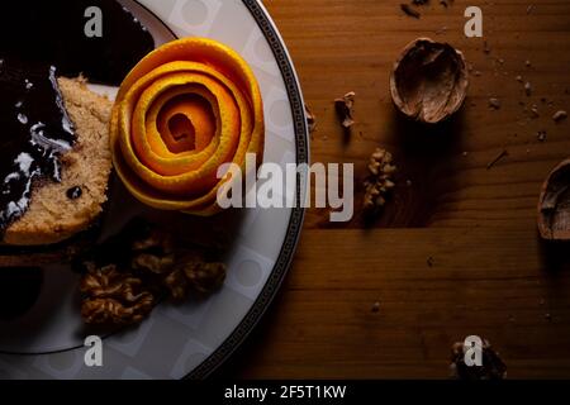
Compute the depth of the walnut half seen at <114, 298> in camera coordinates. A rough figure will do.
47 cm.
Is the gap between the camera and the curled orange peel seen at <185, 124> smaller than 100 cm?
Yes.
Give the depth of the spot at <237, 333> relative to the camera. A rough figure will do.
47 cm.
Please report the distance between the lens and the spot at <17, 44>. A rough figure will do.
48 cm.
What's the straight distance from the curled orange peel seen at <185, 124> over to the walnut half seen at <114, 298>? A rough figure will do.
8 cm.
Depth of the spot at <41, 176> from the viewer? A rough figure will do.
45 cm.
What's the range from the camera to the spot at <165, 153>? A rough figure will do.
45 cm.
